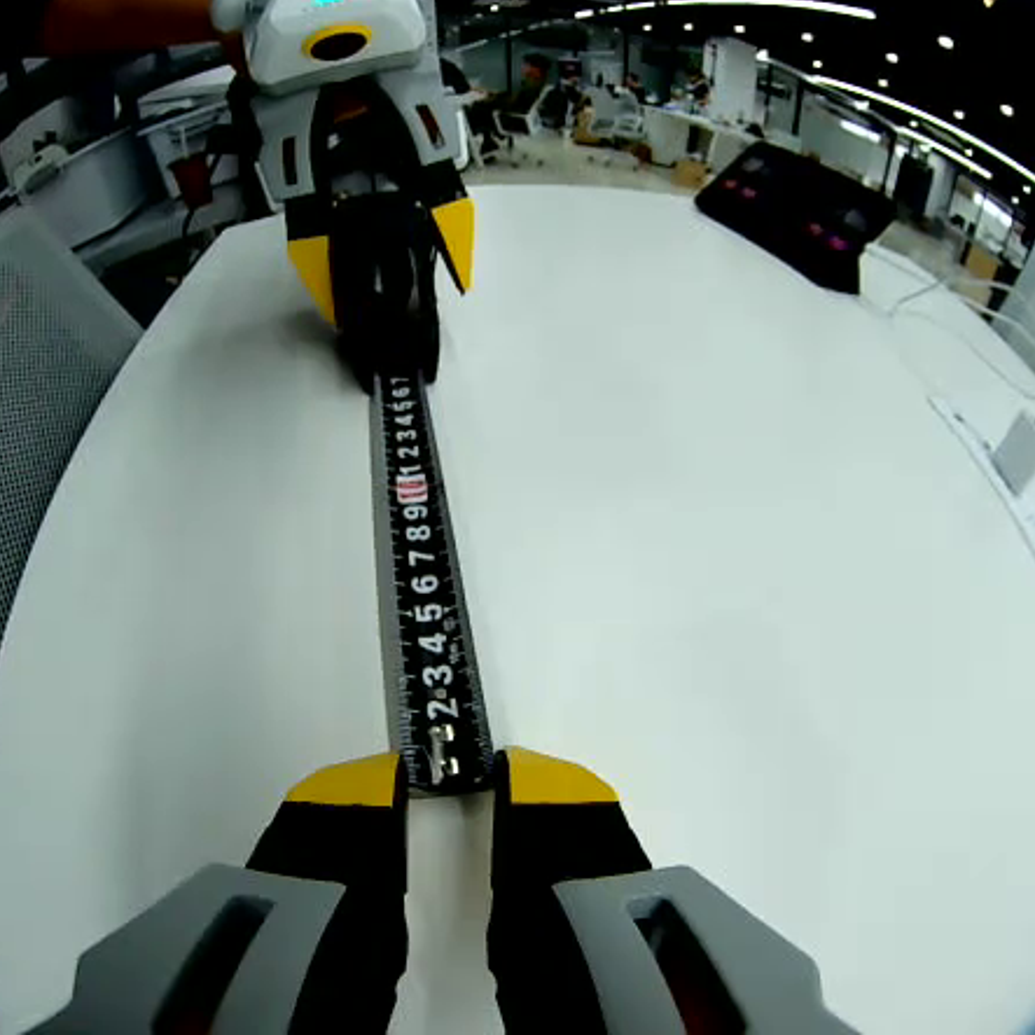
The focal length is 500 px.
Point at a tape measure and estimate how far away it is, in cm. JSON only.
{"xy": [442, 741], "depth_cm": 11.9}
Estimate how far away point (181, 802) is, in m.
0.116
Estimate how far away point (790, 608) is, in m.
0.143
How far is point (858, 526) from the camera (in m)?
0.161
